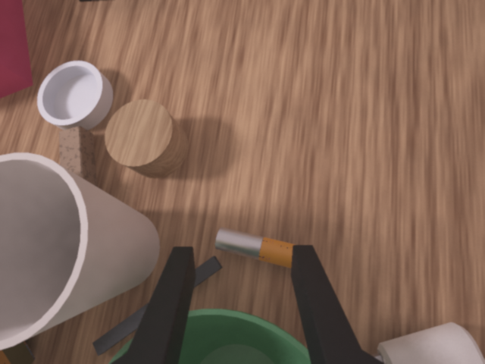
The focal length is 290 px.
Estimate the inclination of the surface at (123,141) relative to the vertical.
About 90 deg
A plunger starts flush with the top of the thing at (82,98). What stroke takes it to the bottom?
About 12 mm
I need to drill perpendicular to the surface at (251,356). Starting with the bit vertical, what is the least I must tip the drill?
About 0 deg
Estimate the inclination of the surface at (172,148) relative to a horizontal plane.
About 90 deg
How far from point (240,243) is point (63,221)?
About 110 mm
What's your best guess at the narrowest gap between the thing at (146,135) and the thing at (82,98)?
About 32 mm
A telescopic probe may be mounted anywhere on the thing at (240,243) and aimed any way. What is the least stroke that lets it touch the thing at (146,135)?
About 55 mm
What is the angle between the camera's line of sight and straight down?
About 17 deg
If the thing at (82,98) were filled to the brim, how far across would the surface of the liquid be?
About 46 mm
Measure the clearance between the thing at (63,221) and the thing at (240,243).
About 40 mm
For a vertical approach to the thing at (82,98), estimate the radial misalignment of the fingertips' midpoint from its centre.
About 193 mm
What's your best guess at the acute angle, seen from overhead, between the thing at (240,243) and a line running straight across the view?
About 14 deg
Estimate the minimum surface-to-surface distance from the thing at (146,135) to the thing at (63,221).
About 22 mm
